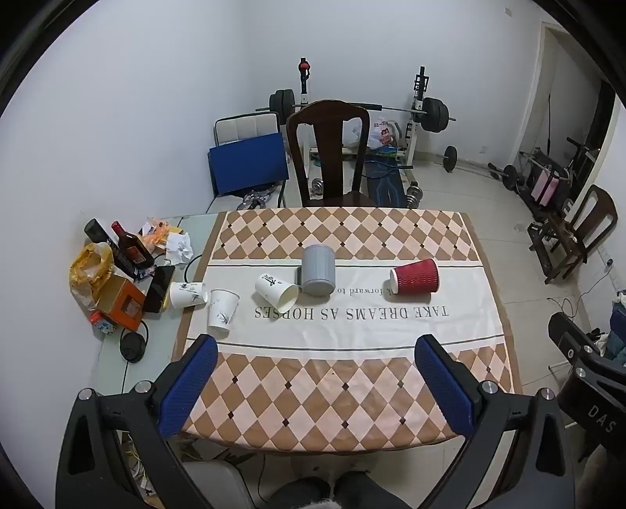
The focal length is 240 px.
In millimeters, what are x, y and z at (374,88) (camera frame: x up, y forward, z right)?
(1560, 1658, 531)

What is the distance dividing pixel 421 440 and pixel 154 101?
4.314ft

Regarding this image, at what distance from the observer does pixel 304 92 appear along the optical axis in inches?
62.75

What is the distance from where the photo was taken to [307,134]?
2065 millimetres

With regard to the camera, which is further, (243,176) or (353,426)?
(243,176)

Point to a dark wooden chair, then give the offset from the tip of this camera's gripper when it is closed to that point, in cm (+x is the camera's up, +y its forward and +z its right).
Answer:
(328, 152), offset (59.0, 96.9, 7.2)

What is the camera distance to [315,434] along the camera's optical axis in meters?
0.388

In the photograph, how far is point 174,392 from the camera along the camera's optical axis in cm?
7.0

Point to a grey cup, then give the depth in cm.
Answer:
(318, 269), 53.2 cm

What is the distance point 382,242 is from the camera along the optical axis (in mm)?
665

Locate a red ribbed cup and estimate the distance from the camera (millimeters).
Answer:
(415,276), 519 millimeters

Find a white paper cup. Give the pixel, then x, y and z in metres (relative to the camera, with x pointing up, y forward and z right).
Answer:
[276,289], at (-0.054, 0.518, -0.084)

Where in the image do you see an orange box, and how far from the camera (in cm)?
(123, 305), 47.2 cm

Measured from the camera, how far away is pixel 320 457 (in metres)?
0.845

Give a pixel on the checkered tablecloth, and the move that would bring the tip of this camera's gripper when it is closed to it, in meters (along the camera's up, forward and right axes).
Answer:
(352, 395), offset (-0.231, 0.303, 0.078)

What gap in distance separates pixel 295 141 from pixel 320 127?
0.136 metres

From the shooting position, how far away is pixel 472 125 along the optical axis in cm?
181.1

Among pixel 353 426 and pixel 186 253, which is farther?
pixel 186 253

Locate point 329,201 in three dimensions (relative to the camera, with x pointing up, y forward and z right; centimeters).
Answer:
(34.1, 126.6, 8.1)

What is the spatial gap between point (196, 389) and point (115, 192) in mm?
787

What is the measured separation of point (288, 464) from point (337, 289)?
35.90 inches

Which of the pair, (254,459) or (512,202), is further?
(512,202)

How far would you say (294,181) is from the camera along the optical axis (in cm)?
165.9
